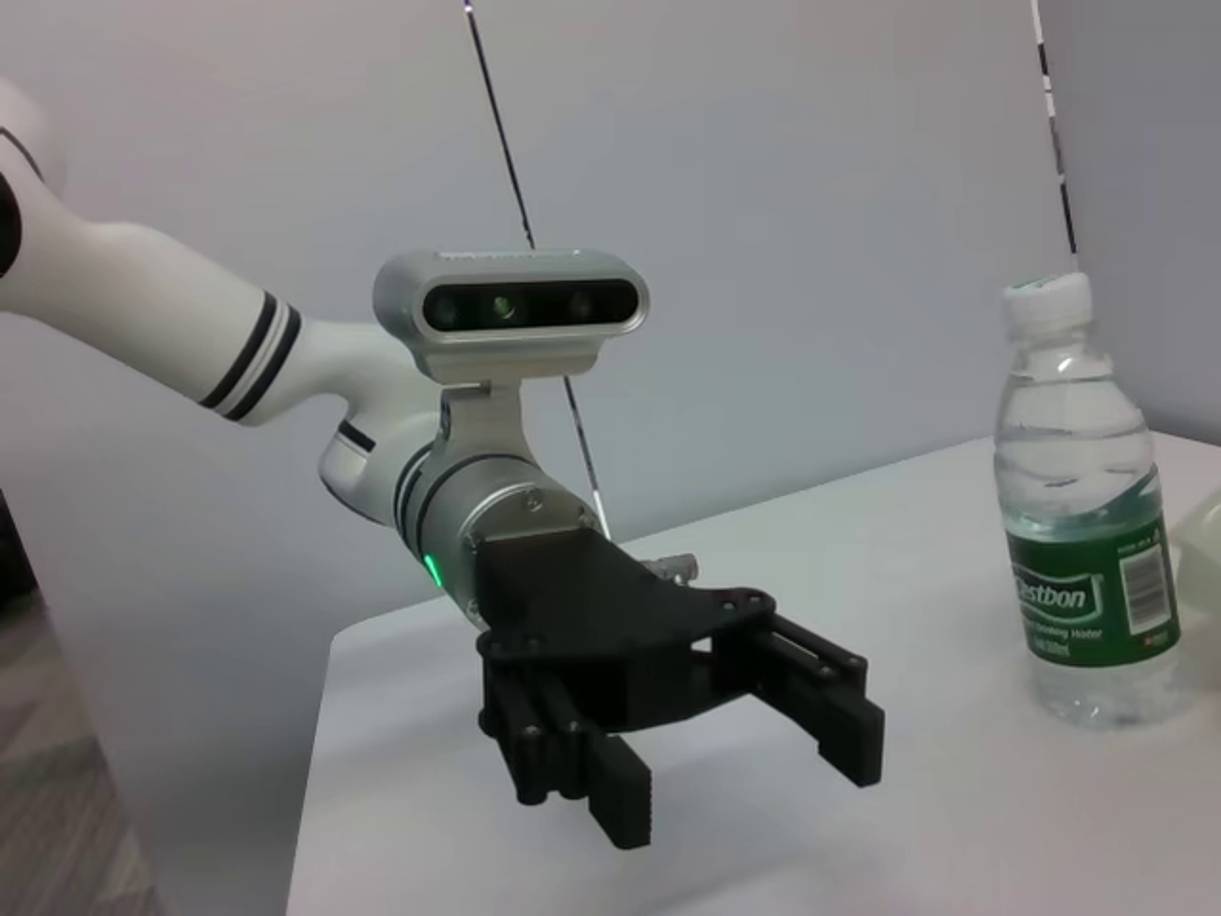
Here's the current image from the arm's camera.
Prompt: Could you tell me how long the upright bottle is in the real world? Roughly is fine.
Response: Probably 179 mm.

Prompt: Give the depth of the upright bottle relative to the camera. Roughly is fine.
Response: Approximately 442 mm.

